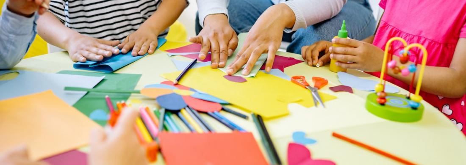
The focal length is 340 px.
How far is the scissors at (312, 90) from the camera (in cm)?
66.5
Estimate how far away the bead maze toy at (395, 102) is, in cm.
53.0
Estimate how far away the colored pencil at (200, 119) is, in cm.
49.8
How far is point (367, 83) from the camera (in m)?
0.691
